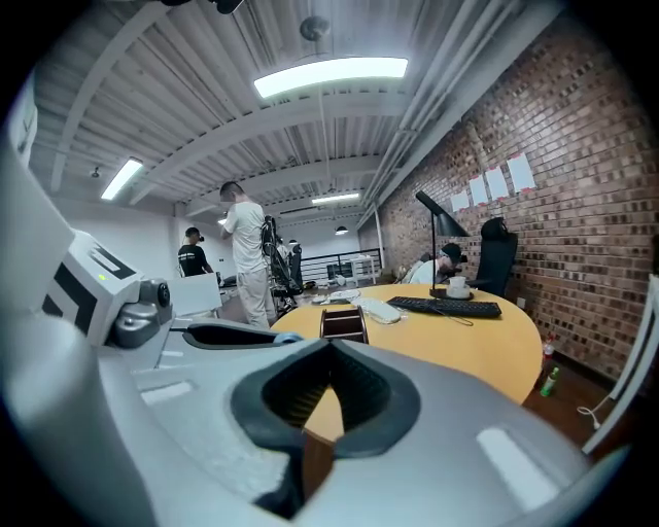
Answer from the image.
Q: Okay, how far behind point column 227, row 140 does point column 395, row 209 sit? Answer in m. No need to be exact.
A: Looks like 2.2 m.
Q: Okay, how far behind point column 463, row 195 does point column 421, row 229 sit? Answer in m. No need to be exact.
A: Looks like 1.2 m.
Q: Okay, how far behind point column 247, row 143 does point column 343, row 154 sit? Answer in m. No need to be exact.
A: Looks like 0.9 m.
